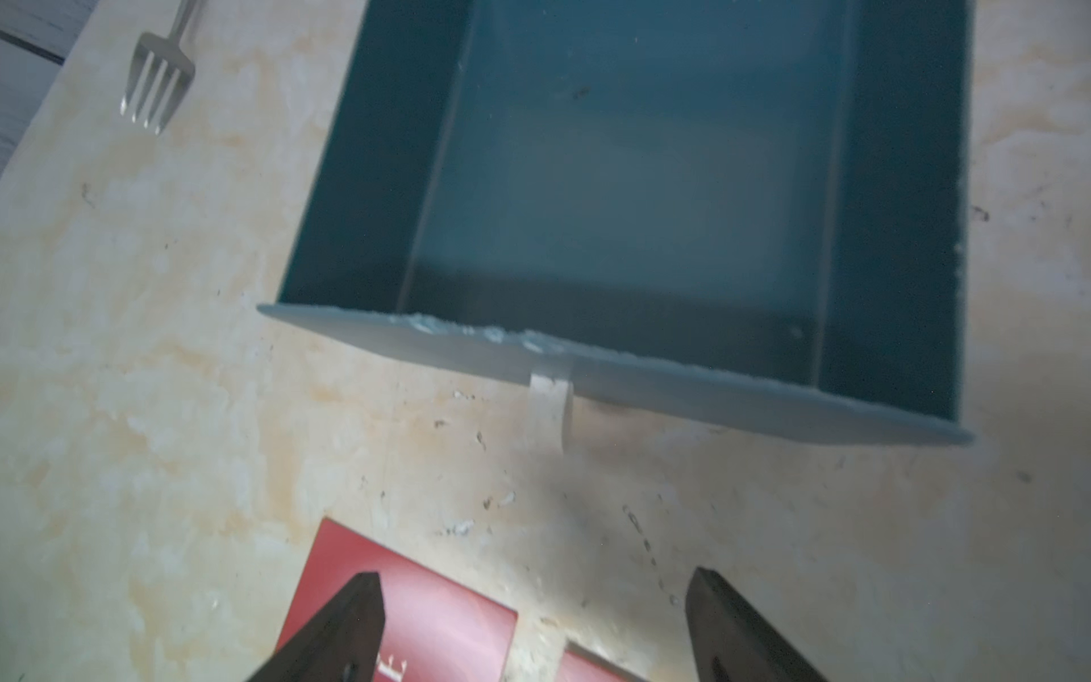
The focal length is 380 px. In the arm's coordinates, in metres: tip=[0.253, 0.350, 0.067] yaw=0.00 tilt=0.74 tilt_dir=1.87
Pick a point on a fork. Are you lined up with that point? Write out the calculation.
Fork: pixel (157, 53)
Spot straight below the gripper: (576, 538)
Offset right in the picture ≈ -0.273 m
Offset up in the picture ≈ 0.267 m
Picture right, in the arm's axes = (cos(yaw), sin(yaw)) = (cos(0.00), sin(0.00)) = (1.000, 0.000)
Picture up, in the arm's axes = (-sin(yaw), cos(yaw)) = (0.000, 1.000)
Move = offset right × picture right + offset up × picture up = -0.273 × (1.000, 0.000) + 0.267 × (0.000, 1.000) = (-0.273, 0.267) m
New position = tip + move = (0.253, 0.350) + (-0.273, 0.267) = (-0.020, 0.617) m
Length of the move = √((-0.273)² + 0.267²) = 0.382 m
Lined up (within 0.02 m)? 0.382 ≥ 0.02, so no
